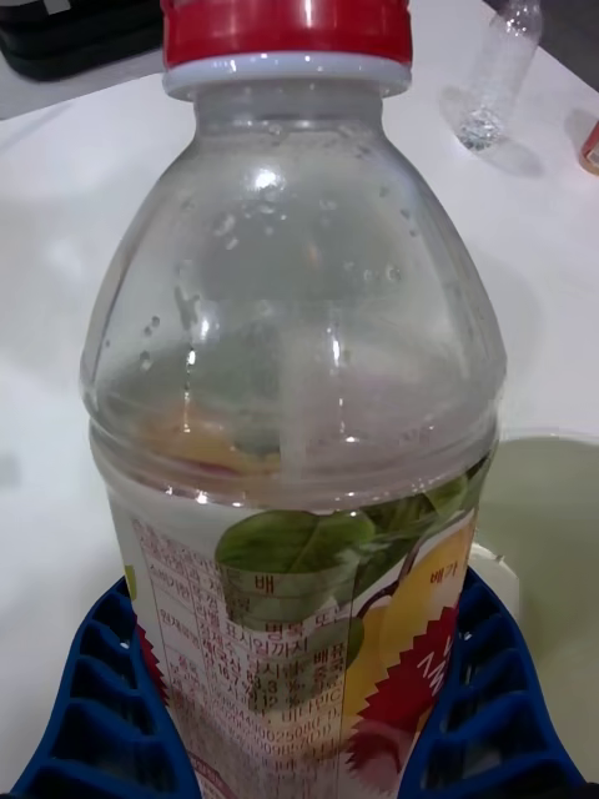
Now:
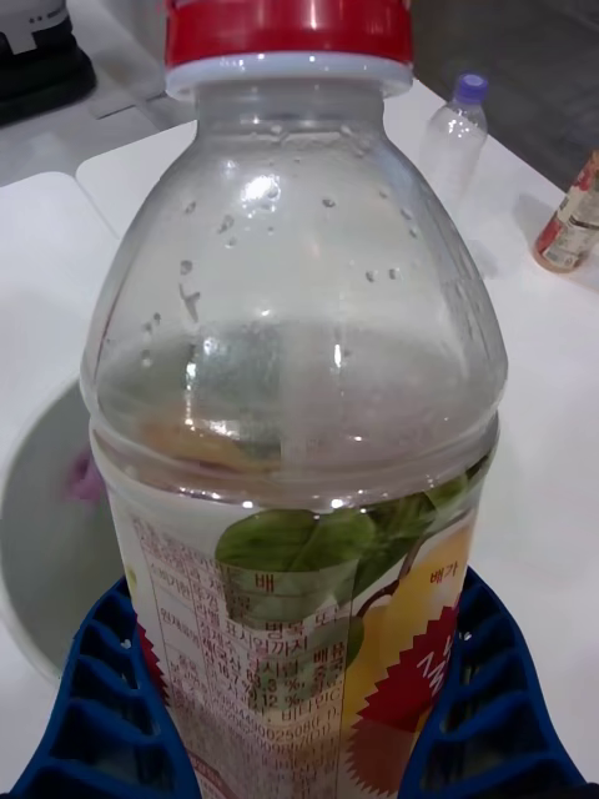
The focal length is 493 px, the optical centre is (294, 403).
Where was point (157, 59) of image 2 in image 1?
hidden
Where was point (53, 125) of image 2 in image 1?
[136, 69]
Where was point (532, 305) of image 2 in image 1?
[571, 201]
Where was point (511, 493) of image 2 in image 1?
[533, 343]
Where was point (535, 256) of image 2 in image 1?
[581, 161]
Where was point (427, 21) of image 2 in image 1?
out of view
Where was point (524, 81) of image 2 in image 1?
out of view
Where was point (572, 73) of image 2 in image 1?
out of view
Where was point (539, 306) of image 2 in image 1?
[578, 202]
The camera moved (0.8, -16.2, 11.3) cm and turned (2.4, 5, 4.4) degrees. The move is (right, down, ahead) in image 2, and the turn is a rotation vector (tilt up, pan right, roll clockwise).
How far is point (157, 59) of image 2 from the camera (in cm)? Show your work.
Match in image 1: hidden, so can't triangulate
Depth by eye ≈ 215.7 cm
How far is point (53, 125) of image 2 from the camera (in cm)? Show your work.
Match in image 1: (136, 69)
Lens distortion: too large to triangulate
Depth by eye ≈ 187.7 cm
